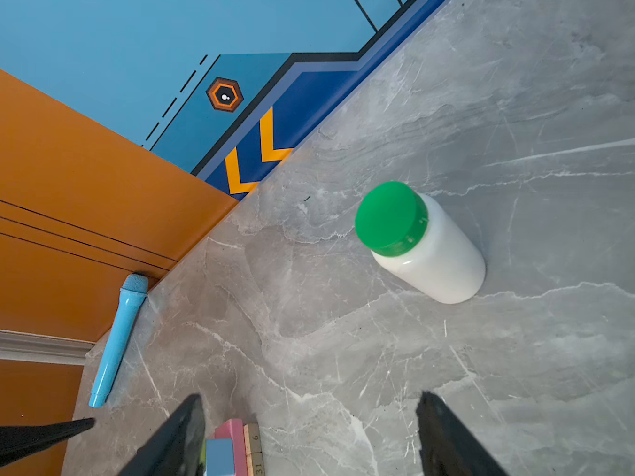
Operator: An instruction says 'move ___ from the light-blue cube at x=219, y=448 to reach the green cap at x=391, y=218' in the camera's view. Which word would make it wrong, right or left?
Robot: left
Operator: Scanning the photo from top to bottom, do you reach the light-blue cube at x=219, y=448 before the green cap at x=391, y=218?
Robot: no
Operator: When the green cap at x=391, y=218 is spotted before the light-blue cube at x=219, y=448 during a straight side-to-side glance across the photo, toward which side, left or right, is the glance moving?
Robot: left
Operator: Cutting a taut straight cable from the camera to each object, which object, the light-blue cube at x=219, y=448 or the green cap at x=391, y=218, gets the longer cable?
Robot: the light-blue cube
